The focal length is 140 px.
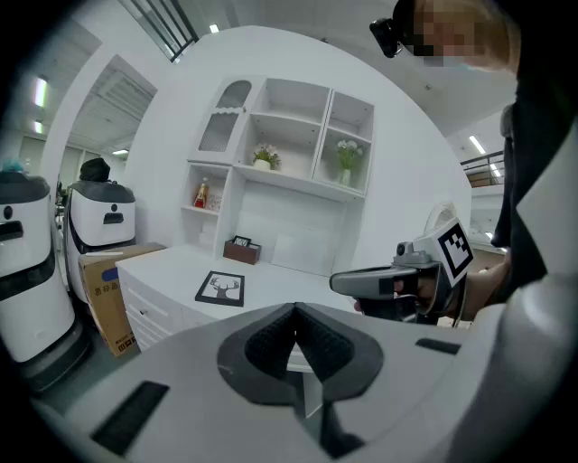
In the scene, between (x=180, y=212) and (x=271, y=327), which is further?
(x=180, y=212)

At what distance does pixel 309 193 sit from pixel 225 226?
1.821ft

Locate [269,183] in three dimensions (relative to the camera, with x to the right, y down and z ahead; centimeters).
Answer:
(-13.8, -32.2, 83.2)

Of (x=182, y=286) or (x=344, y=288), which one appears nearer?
(x=344, y=288)

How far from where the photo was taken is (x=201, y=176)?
73.4 centimetres

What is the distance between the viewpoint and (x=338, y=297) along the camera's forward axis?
23.93 inches

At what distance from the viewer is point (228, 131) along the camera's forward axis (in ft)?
1.917

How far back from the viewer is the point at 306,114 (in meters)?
0.797

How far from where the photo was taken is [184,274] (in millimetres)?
447

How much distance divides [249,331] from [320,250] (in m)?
0.844

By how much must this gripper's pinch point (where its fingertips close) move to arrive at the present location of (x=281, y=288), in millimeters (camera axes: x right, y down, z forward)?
(-52, 192, 467)

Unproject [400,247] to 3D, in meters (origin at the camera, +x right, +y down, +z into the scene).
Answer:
(0.170, 0.021, 0.179)

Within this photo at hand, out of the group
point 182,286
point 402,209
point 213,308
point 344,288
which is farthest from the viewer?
point 402,209

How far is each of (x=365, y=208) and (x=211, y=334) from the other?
2.403 feet

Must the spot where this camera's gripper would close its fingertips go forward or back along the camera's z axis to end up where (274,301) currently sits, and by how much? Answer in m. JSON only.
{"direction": "forward", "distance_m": 0.358}

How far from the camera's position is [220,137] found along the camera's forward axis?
58.8cm

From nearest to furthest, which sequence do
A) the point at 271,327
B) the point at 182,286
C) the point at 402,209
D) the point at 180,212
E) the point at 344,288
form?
the point at 271,327 → the point at 344,288 → the point at 182,286 → the point at 180,212 → the point at 402,209

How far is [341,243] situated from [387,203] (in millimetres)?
395

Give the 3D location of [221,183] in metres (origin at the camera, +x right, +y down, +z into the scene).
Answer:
(-0.479, -0.349, 0.849)

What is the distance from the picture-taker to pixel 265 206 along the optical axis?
0.878m

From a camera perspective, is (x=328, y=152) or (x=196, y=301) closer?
(x=196, y=301)

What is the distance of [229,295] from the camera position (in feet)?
1.365

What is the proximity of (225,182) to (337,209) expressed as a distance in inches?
30.77

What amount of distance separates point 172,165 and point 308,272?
4.464 feet

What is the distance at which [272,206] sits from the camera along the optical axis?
2.879ft

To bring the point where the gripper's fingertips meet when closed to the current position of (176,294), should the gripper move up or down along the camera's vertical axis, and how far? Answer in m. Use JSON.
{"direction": "down", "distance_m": 0.135}

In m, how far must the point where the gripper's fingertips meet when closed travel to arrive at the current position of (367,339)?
0.067
